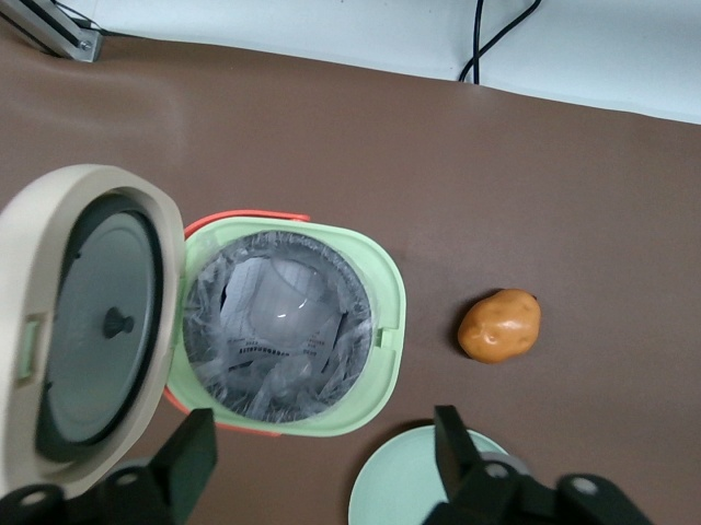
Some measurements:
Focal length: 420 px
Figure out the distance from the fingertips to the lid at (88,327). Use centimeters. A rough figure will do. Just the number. 16
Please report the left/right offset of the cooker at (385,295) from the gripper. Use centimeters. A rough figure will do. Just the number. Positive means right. +3
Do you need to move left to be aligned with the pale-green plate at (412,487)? nope
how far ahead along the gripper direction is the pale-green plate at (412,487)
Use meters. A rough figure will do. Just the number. 0.28
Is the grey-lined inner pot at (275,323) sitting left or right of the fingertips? left
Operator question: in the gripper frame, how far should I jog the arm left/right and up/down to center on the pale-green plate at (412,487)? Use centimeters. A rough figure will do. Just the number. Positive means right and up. +7, -23
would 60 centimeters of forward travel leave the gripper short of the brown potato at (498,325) nope
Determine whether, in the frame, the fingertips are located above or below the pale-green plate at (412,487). above
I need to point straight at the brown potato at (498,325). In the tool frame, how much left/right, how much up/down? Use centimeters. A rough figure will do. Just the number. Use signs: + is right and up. +15, -4
